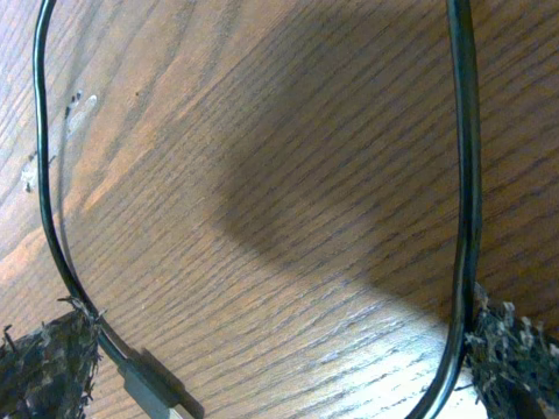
**At what distance from the camera does pixel x=156, y=284 appear?**
Around 159 millimeters

**Is pixel x=233, y=260 nearer to the camera than pixel x=483, y=317, or the other way round?**
Pixel x=483, y=317

**How far is pixel x=163, y=320 located from pixel x=483, y=317?**
Around 120 millimeters

**pixel x=551, y=199 or pixel x=163, y=320 nearer to camera**
Pixel x=551, y=199

**Give me the direct distance from pixel x=233, y=260 to pixel x=197, y=160.**
Around 41 millimeters

